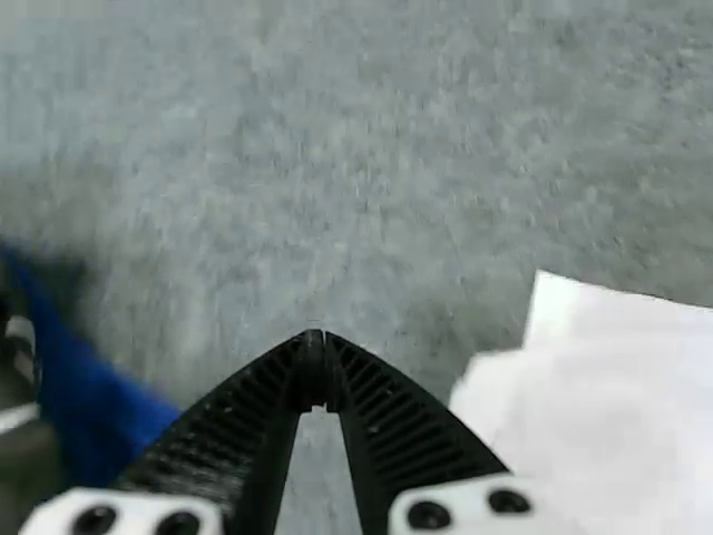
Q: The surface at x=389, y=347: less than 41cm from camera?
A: yes
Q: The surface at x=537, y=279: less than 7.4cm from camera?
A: no
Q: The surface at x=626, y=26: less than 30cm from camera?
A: yes
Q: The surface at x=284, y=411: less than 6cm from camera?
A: no
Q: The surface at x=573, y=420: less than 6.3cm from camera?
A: no
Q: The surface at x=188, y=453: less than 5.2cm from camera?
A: no
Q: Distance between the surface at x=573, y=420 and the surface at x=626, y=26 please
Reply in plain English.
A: About 16.1cm, straight-line.
